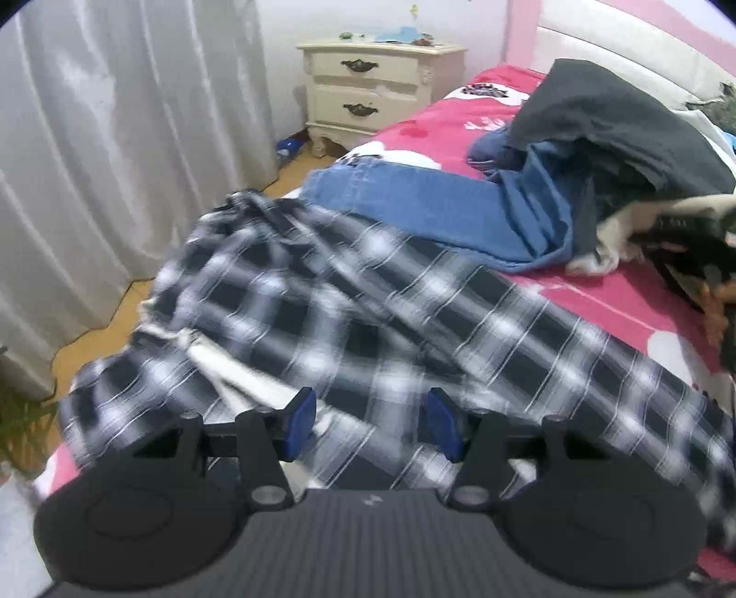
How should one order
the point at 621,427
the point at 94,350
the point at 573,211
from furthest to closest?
the point at 94,350 > the point at 573,211 > the point at 621,427

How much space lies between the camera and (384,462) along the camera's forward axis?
202 millimetres

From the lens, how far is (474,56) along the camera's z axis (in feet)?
3.558

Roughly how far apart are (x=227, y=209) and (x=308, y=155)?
128.7cm

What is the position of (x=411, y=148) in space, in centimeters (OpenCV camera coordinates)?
(5.6, -24.3, 45.8)

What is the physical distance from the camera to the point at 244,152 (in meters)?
1.109

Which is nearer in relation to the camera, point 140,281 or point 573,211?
point 573,211

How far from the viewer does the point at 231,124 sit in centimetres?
99.8

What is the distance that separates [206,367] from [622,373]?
332mm

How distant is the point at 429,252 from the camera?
0.953 feet

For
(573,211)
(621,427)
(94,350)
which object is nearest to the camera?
(621,427)

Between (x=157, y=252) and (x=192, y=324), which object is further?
(x=157, y=252)

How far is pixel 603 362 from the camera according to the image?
0.234m

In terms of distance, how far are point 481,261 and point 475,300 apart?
0.190ft

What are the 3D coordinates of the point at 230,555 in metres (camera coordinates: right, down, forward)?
(-0.023, 0.039, 0.041)

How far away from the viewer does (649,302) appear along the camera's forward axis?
0.290 metres

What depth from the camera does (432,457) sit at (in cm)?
20.4

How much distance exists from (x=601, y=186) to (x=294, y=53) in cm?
149.4

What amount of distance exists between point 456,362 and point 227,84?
1196mm

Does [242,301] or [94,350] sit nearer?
[242,301]

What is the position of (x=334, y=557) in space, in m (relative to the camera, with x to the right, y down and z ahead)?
(-0.006, 0.039, 0.044)

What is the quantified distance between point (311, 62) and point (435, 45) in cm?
49.0

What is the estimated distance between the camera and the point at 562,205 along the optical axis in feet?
1.017
